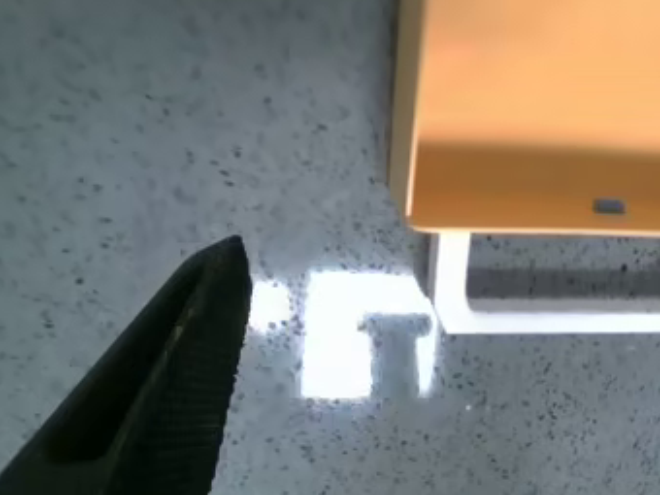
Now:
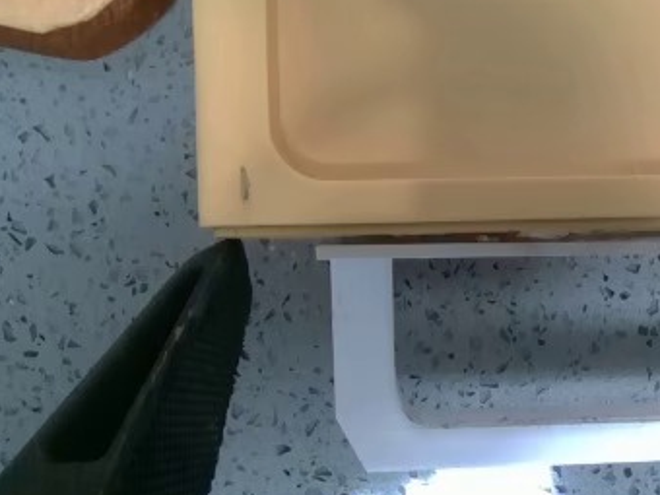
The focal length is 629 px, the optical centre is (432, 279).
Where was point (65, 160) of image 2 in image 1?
out of view
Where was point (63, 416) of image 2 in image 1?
on the gripper
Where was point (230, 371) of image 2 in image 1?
on the gripper
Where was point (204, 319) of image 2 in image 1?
on the gripper
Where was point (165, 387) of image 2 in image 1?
on the gripper
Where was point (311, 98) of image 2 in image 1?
out of view
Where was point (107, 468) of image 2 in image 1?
on the gripper
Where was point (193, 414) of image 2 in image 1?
on the gripper
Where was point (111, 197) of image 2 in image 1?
out of view
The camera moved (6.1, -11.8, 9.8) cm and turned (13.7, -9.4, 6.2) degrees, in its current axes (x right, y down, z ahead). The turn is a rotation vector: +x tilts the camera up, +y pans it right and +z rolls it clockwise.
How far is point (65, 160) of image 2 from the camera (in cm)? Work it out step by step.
Match in image 1: out of view, so can't triangulate
Depth ≈ 18.4 cm
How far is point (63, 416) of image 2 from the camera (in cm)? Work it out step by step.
Match in image 1: it moves with the camera, so can't triangulate
Depth ≈ 7.7 cm
